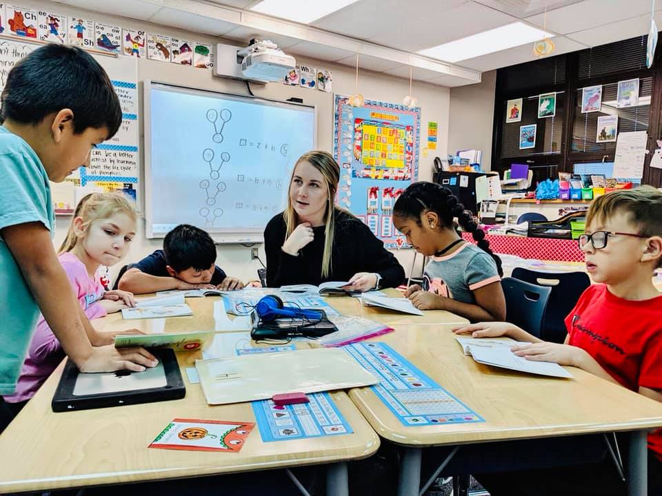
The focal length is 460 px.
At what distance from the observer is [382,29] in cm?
368

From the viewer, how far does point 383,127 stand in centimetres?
460

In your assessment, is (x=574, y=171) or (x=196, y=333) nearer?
(x=196, y=333)

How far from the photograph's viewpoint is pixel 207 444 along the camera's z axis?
626 mm

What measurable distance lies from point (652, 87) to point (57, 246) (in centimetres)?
531

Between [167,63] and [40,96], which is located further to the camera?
[167,63]

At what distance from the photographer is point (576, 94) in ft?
16.2

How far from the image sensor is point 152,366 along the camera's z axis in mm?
894

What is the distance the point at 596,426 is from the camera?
73 cm

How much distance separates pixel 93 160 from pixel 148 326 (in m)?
2.38

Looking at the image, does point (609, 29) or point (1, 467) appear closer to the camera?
point (1, 467)

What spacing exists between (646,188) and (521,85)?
15.8 ft

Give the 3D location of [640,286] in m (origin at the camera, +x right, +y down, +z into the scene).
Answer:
(0.76, 0.09, 1.13)

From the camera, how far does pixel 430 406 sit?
779 millimetres

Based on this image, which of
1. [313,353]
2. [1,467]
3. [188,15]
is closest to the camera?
[1,467]

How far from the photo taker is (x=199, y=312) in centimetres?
146

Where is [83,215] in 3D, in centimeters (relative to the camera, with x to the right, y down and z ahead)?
(-80, -10, 148)

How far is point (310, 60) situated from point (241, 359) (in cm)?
371

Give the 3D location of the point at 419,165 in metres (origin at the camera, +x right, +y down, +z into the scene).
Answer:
(0.97, -0.90, 4.99)

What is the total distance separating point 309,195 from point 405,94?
320 centimetres

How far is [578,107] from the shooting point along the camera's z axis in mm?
4945

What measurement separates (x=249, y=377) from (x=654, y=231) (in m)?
1.03

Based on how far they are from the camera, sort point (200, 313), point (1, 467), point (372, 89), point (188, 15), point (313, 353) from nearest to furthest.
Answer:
1. point (1, 467)
2. point (313, 353)
3. point (200, 313)
4. point (188, 15)
5. point (372, 89)
